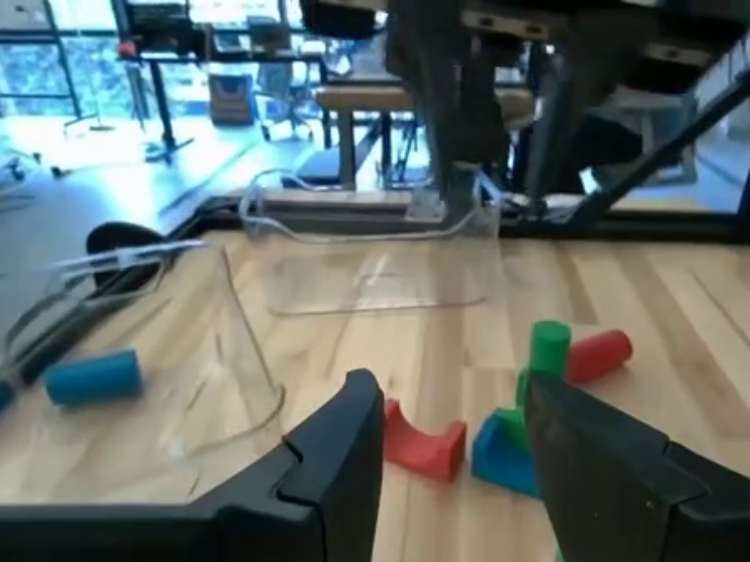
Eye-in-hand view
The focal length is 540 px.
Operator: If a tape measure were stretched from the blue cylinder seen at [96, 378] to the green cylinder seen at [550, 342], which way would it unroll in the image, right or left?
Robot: right
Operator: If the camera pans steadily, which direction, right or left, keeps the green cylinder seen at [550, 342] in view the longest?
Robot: right
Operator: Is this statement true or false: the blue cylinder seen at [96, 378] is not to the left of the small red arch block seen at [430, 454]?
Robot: false
